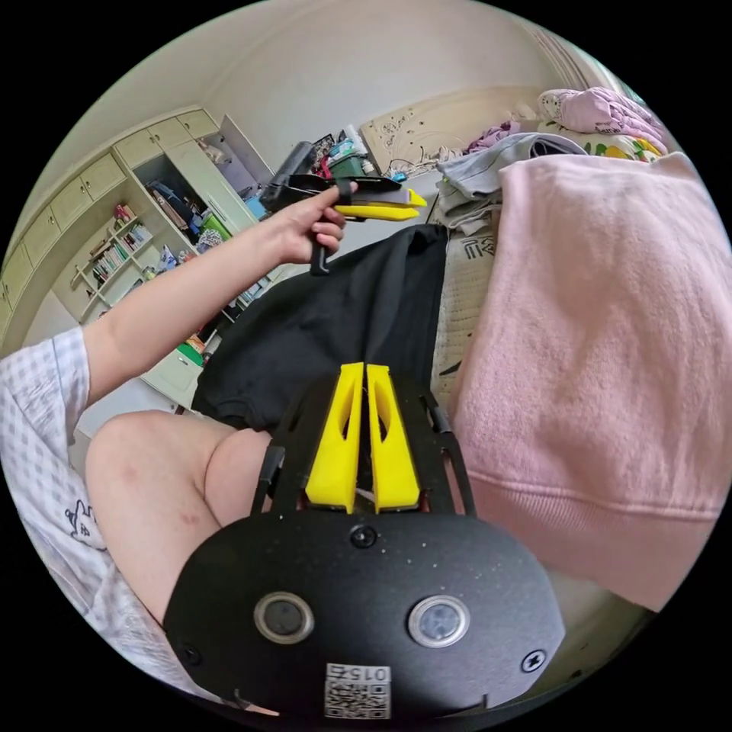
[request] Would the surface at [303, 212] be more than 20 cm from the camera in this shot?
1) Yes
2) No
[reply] 1
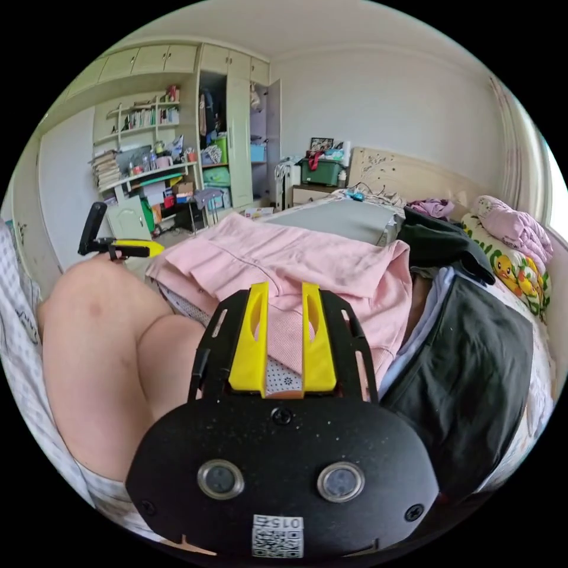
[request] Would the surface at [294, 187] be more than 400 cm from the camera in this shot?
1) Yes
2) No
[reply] 2
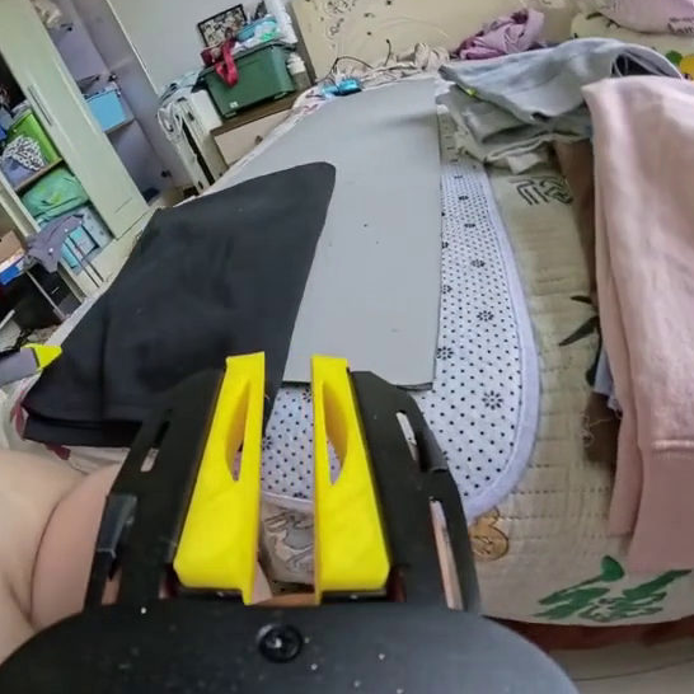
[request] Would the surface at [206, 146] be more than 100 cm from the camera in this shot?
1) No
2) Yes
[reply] 2
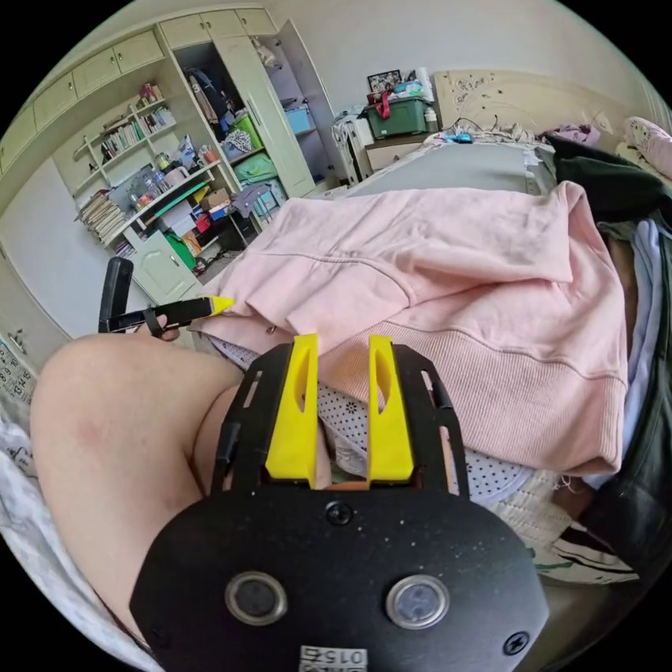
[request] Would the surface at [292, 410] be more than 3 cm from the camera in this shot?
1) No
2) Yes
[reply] 2
